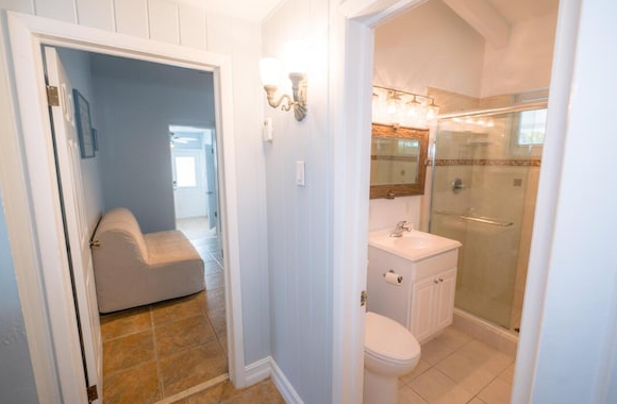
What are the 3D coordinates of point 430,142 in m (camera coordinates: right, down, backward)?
(1.11, -0.54, -2.46)

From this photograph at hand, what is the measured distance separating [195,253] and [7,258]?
2034 millimetres

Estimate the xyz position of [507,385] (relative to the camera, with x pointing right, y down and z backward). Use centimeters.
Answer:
(134, 124, -183)

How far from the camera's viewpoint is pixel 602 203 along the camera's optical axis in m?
0.49

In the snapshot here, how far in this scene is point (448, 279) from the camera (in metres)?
2.11

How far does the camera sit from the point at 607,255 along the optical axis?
499 mm

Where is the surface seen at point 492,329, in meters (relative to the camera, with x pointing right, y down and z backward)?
(1.51, 1.05, -2.24)

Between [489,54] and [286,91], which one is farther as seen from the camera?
[489,54]

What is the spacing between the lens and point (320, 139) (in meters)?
1.20

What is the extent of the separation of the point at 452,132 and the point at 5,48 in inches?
112

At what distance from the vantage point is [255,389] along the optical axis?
5.90 feet

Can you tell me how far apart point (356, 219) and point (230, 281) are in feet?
3.24

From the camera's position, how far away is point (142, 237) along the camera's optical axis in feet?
10.4

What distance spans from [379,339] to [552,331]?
115 cm

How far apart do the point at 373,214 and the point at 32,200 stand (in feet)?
6.60

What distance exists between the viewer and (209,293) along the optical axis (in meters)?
3.07

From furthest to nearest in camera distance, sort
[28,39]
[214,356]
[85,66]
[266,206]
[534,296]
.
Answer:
[85,66] > [214,356] > [266,206] > [28,39] > [534,296]

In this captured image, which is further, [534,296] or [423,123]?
[423,123]

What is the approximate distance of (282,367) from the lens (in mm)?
1775

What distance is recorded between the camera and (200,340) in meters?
2.31

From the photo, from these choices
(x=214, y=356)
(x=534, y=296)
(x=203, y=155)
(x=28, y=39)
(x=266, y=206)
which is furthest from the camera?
(x=203, y=155)

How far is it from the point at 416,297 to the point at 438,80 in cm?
184

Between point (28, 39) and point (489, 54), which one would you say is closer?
point (28, 39)
